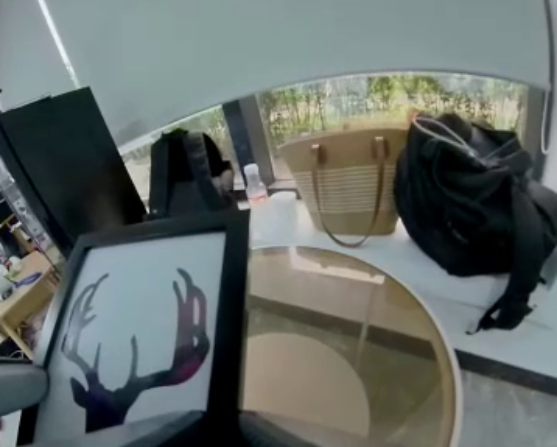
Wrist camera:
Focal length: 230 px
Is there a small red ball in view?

no

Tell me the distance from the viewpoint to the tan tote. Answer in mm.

603 mm

